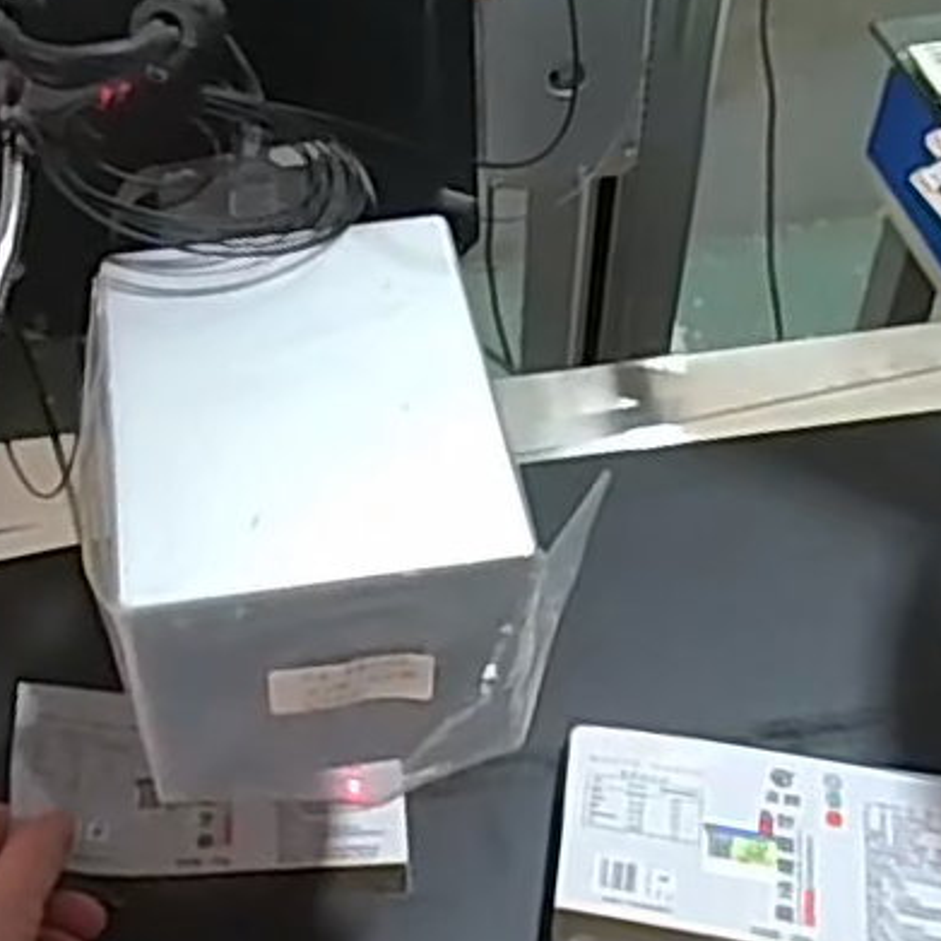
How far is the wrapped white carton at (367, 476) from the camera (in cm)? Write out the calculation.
Edges: (332, 238), (332, 798)
Physical size ≈ 14.7 cm
Size in the image = 798 − 238 = 560 px
Focal length ≈ 1440 px
Distance = focal length × physical size ÷ size in the image = 1440 × 14.7 ÷ 560 = 37.8 cm
